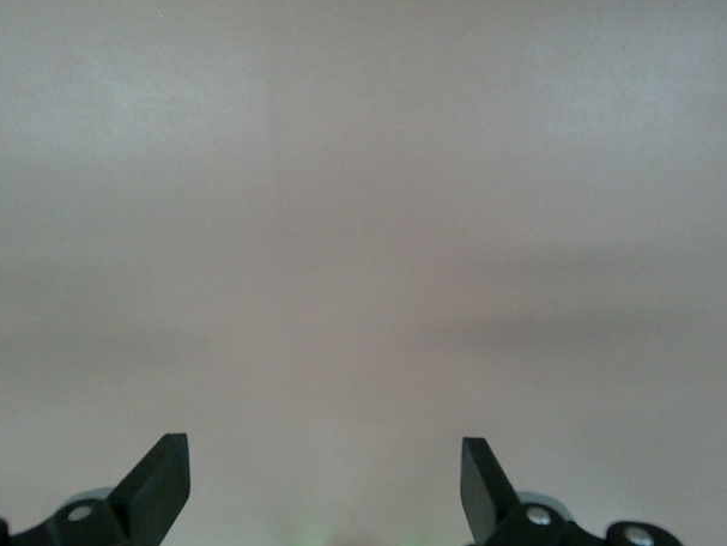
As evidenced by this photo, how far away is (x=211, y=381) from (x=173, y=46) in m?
0.399

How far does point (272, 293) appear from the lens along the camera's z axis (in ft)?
1.866

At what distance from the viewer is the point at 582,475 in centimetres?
63.9

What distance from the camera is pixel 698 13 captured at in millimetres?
497

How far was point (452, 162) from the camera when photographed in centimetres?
53.3

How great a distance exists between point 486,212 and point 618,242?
166mm

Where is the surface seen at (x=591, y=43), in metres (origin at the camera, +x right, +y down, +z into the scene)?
(0.247, -0.249, 0.503)

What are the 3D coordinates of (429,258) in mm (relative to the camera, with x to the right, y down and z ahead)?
(79, -18, 561)

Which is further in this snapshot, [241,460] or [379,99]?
[241,460]

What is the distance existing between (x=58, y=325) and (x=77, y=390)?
92 mm

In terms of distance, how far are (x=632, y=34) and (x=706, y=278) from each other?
0.304 meters

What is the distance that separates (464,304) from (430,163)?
17.7 cm

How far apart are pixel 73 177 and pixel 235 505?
0.479 meters

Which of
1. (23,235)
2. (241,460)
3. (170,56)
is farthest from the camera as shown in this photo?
(241,460)

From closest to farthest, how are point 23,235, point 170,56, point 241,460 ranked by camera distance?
1. point 170,56
2. point 23,235
3. point 241,460

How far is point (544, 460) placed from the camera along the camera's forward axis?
0.632 meters

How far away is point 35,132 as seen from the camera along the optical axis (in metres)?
0.517

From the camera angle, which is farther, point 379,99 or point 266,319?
point 266,319

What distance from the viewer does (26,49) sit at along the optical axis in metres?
0.496

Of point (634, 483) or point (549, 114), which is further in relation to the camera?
point (634, 483)

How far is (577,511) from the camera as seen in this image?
65.3 cm

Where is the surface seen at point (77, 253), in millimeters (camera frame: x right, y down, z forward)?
(-345, -24, 552)

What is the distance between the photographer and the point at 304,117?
20.39 inches
